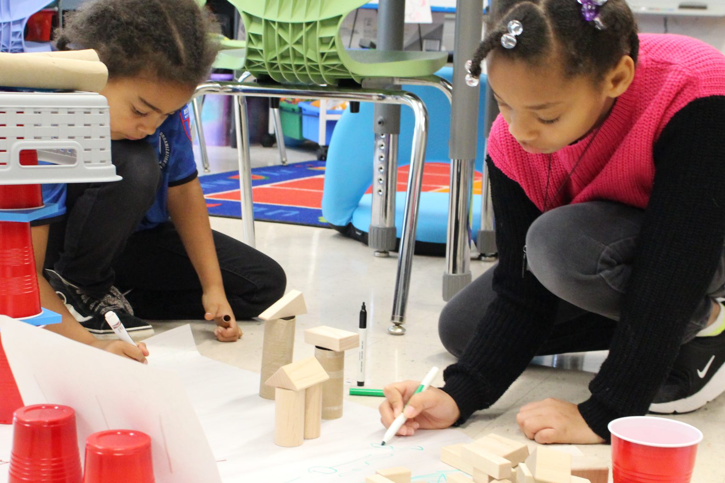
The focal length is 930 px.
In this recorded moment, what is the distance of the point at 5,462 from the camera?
1.00m

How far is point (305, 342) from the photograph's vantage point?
1.32m

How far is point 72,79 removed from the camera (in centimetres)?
101

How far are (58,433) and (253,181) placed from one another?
295cm

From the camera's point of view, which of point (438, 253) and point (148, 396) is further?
point (438, 253)

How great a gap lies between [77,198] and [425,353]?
0.62 m

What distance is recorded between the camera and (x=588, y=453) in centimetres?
113

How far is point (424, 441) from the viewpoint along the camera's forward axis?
1.14 m

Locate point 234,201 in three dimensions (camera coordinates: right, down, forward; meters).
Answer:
(-0.42, -0.13, 3.04)

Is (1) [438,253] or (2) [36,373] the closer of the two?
(2) [36,373]

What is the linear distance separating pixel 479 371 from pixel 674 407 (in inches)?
11.6

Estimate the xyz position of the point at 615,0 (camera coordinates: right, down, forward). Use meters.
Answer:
(0.28, -0.27, 1.03)

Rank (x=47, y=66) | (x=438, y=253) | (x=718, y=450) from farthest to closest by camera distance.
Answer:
(x=438, y=253) > (x=718, y=450) > (x=47, y=66)

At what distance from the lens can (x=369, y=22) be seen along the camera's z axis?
520cm

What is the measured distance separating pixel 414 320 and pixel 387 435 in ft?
2.12

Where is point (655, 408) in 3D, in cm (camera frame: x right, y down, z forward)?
(40, 23, 129)

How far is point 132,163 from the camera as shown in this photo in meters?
1.47

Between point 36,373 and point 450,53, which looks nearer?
point 36,373

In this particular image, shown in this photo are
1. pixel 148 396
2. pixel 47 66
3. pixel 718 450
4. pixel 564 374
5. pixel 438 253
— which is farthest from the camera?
pixel 438 253

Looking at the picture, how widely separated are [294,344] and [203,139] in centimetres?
264

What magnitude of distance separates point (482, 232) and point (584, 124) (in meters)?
1.24

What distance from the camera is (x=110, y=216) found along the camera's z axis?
1.48 metres

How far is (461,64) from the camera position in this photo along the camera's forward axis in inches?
67.6
